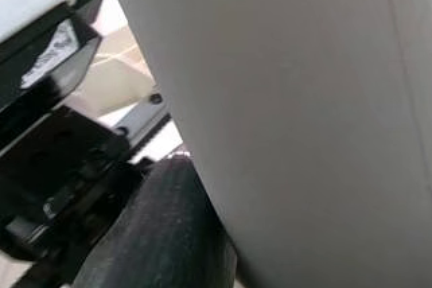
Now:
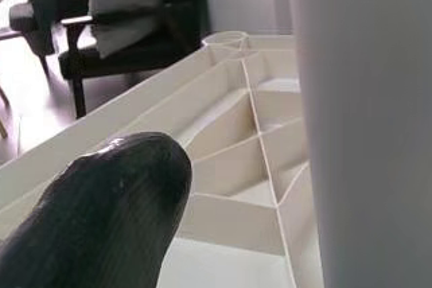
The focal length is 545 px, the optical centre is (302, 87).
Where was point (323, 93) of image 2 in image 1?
moved
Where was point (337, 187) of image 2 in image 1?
moved
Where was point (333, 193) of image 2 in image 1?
moved
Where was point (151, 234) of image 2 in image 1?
on the gripper
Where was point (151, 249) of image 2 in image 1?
on the gripper
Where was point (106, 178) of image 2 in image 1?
on the gripper
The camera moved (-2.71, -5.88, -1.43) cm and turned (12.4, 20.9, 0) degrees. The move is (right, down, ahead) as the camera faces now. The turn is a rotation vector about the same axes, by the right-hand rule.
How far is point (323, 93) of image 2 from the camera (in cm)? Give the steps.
Same point in image 1: it moved, so can't triangulate
Depth ≈ 6.6 cm
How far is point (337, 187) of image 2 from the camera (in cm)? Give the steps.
Same point in image 1: it moved, so can't triangulate
Depth ≈ 6.9 cm
